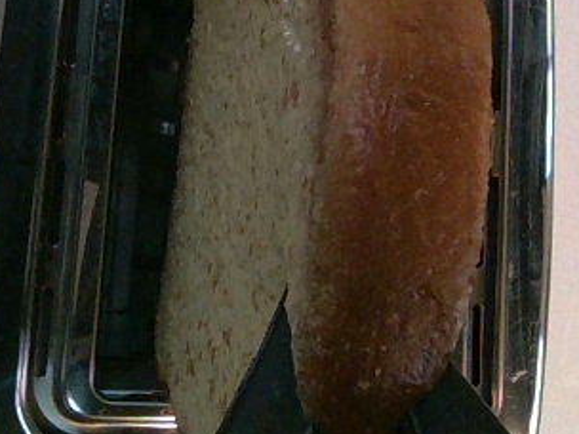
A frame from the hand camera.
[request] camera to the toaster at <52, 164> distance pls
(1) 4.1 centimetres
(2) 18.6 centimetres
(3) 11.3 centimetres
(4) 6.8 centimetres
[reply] (2)
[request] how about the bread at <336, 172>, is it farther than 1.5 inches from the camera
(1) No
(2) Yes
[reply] (2)
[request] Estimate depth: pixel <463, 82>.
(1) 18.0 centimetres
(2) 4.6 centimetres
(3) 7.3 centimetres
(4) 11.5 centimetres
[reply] (3)
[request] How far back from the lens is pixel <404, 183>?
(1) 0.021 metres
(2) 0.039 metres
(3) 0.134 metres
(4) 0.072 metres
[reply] (4)
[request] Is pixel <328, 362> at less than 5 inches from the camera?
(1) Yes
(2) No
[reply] (1)
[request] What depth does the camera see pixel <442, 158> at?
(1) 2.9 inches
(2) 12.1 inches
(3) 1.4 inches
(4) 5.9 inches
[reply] (1)
